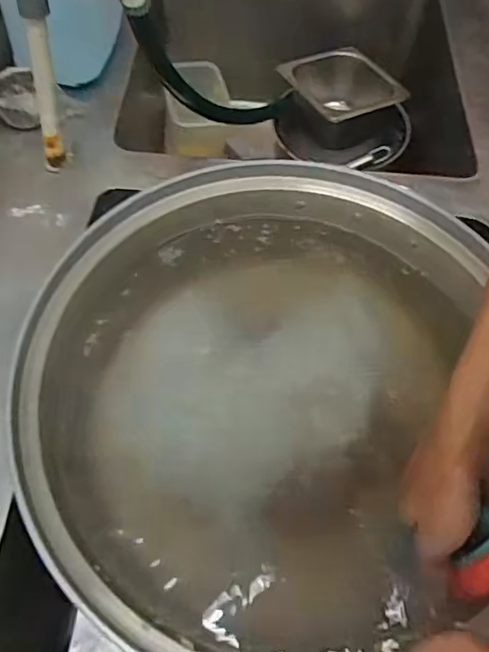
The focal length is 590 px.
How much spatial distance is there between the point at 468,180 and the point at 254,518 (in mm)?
441

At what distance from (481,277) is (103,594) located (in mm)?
437

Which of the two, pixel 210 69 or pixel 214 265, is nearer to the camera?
pixel 214 265

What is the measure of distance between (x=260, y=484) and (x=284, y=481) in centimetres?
2.6

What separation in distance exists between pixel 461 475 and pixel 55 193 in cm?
49.4

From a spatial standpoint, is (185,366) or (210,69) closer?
(185,366)

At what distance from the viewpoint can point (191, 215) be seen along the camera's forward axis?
0.630m

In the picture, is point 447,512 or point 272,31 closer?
point 447,512

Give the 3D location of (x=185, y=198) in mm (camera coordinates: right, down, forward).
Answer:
(-63, -137, 614)

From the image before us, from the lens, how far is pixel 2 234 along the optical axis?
618 mm

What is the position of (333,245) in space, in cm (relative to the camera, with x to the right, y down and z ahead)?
(10.3, -9.5, 67.8)

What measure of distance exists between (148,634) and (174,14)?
2.991 ft

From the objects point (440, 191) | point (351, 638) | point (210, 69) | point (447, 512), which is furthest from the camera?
point (210, 69)

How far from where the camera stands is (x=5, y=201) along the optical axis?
63.5 centimetres

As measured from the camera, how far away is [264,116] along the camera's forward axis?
2.541ft

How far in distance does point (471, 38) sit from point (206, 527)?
0.817 metres

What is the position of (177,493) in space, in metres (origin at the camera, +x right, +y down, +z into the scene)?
(-0.064, 0.155, 0.582)

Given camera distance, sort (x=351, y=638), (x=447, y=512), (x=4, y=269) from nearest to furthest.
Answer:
(x=447, y=512)
(x=351, y=638)
(x=4, y=269)

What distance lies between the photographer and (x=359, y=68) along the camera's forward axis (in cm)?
97.5

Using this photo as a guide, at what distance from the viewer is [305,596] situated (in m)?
0.557

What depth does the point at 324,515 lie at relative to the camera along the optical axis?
1.932 feet

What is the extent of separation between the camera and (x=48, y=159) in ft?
2.126

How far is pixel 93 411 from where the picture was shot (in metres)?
0.591
